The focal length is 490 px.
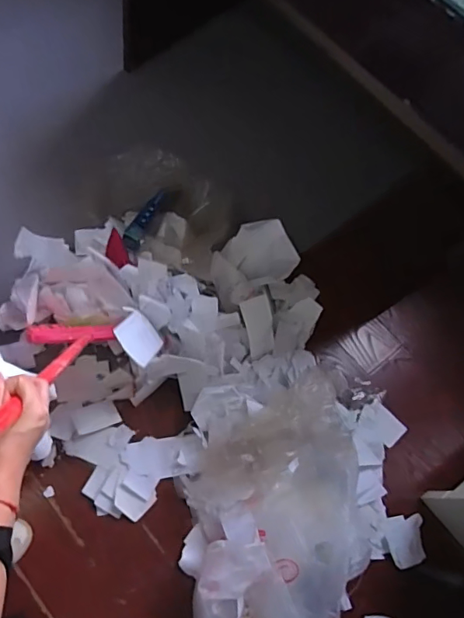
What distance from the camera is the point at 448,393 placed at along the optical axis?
161.7 centimetres

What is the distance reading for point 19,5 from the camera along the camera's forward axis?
1.867m

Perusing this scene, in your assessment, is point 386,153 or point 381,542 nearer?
point 381,542

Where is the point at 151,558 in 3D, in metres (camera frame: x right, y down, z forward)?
(-0.200, 0.615, 1.138)

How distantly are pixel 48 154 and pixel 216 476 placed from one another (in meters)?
1.485

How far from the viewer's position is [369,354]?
58.51 inches

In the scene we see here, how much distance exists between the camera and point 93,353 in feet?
4.280

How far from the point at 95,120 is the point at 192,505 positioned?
1490 mm

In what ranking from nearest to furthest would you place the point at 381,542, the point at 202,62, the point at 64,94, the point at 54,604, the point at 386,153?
the point at 54,604 → the point at 381,542 → the point at 386,153 → the point at 202,62 → the point at 64,94

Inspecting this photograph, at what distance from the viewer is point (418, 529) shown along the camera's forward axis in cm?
130.0

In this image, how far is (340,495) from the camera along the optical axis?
1.145 m

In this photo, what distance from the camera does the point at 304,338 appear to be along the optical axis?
4.682ft

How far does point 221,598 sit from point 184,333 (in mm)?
614

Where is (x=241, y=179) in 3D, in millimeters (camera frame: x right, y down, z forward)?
(12, -443, 1794)

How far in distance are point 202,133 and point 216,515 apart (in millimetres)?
1305

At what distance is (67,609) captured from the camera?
3.490ft

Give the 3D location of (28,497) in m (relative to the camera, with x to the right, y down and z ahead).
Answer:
(-0.519, 0.479, 1.138)

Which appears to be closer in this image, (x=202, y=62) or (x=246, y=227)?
(x=246, y=227)

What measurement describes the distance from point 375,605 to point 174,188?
124.3 centimetres

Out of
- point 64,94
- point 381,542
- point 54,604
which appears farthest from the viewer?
point 64,94

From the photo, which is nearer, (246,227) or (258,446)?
(258,446)

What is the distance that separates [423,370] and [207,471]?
76.9cm

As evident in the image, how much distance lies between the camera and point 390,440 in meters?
1.393
